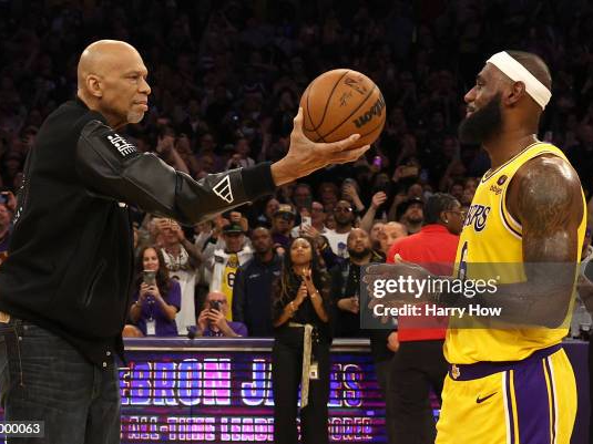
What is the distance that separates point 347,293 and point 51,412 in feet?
16.5

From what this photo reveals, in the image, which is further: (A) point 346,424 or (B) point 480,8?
(B) point 480,8

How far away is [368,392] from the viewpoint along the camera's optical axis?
7.95 meters

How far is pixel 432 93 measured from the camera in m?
14.1

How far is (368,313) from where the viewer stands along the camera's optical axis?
7811 mm

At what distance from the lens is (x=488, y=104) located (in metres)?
3.94

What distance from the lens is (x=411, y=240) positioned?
709 cm

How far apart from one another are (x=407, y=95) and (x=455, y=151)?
1564 millimetres

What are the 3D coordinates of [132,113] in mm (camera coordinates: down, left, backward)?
(-379, 572, -3619)

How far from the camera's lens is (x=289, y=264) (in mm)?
8024

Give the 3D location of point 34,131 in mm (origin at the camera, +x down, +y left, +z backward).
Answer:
(-1053, 3030, -12024)

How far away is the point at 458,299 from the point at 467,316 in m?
0.07

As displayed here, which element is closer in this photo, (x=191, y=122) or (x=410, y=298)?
(x=410, y=298)

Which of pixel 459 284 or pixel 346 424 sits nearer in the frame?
pixel 459 284

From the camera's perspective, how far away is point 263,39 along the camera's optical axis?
1496 centimetres

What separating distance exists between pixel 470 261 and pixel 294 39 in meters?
11.9

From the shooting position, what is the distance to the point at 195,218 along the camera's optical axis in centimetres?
322

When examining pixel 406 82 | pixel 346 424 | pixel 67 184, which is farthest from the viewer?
pixel 406 82

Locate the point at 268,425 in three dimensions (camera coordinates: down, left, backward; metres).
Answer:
(1.55, 0.21, -7.87)

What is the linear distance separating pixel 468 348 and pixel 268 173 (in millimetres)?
1046

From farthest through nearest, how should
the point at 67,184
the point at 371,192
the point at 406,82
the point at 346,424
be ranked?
1. the point at 406,82
2. the point at 371,192
3. the point at 346,424
4. the point at 67,184

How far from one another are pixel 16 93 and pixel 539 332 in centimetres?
1088

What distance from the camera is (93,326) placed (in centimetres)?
345
